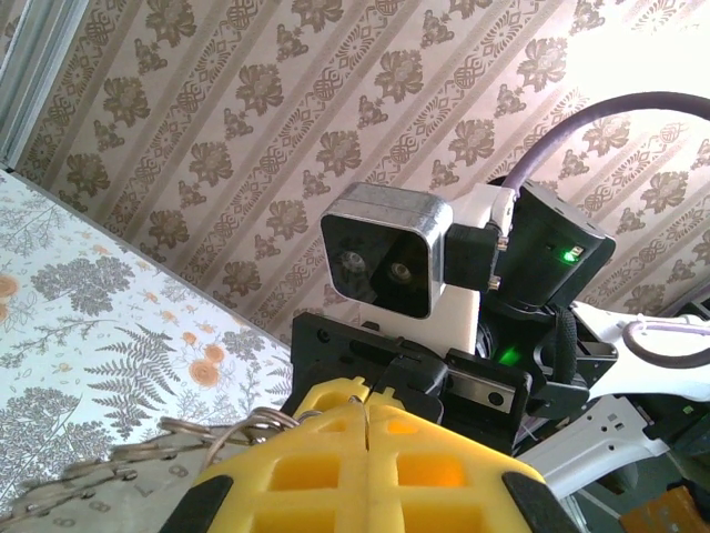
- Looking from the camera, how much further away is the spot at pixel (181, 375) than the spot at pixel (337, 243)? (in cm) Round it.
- Estimated 37 centimetres.
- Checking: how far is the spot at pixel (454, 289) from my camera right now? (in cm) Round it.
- Somewhere near 17 centimetres.
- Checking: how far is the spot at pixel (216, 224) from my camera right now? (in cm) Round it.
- The depth is 69 centimetres.
